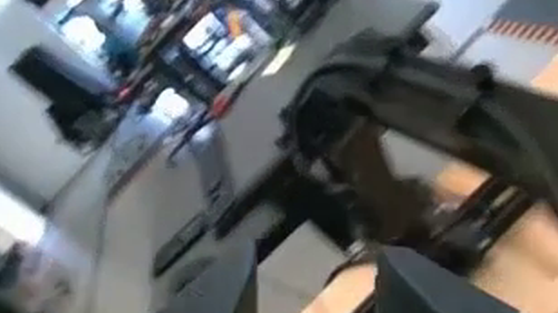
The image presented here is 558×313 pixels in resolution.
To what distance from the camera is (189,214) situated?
4.328 feet

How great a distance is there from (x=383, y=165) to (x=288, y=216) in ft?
1.582

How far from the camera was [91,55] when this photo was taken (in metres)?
4.809

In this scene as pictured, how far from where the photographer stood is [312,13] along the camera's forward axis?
1233 millimetres

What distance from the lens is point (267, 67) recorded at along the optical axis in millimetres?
1287

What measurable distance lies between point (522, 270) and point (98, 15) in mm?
4585

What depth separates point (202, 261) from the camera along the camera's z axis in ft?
3.660

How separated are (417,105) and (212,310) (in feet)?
0.931

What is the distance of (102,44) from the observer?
188.84 inches

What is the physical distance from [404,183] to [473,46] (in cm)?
238.2

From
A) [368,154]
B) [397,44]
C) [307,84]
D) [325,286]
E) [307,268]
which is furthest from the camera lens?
[307,268]

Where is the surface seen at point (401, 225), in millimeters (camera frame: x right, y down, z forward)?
(137, 78, 663)

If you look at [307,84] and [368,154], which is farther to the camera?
[368,154]

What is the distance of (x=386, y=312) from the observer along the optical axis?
0.098m

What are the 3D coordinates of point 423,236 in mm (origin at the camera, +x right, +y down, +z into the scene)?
(171, 95, 703)

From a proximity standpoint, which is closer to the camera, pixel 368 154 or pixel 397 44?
pixel 397 44

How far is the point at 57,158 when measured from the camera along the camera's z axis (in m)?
5.154

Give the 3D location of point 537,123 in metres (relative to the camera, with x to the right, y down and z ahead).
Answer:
(0.123, -0.015, 0.282)

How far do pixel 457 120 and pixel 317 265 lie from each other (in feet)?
2.344

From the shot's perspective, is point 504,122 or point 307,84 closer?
point 504,122

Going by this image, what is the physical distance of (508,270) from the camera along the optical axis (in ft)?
2.198

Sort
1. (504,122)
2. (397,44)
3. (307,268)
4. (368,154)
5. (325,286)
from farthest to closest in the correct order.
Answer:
(307,268), (325,286), (368,154), (397,44), (504,122)
